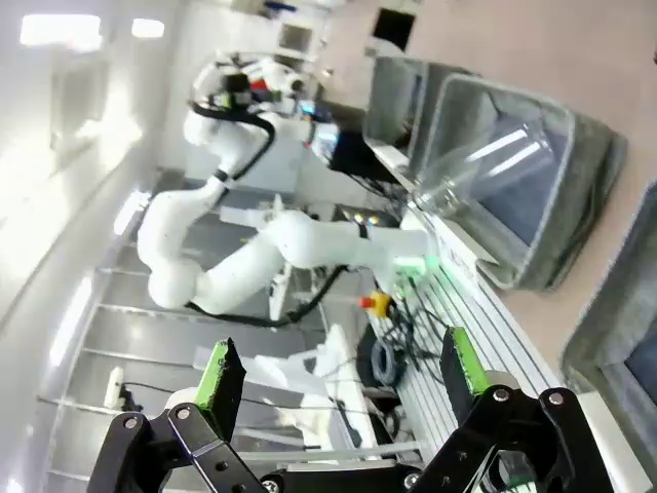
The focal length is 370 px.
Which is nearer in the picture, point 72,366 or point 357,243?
point 357,243

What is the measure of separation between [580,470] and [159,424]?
0.11 metres

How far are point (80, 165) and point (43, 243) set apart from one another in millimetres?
824

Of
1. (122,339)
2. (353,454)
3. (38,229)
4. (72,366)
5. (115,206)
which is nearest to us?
(353,454)

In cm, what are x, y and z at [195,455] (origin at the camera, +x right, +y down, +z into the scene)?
(-3.4, 5.1, 8.1)

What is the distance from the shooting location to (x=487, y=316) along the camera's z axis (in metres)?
0.73

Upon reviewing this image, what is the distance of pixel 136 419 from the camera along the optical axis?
0.300ft

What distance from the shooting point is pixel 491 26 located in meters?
0.56

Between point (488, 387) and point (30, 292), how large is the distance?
9.377ft

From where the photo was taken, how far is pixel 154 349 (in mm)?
3261

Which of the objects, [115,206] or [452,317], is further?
[115,206]

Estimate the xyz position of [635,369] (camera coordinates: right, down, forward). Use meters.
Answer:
(0.316, 0.118, 0.278)

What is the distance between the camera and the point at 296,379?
1.04m

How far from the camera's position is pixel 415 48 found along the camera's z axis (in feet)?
2.80

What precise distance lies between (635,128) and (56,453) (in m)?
3.55

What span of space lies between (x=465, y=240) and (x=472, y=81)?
0.23m

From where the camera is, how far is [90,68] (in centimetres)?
235.4

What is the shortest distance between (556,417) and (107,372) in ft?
11.87

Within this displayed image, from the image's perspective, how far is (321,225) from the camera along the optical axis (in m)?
0.93

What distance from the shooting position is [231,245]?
4867 millimetres

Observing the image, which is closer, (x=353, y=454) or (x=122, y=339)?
(x=353, y=454)

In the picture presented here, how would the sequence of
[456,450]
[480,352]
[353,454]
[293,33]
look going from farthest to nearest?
1. [293,33]
2. [353,454]
3. [480,352]
4. [456,450]

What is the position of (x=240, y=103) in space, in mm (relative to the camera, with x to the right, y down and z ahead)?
(-180, -311, 714)
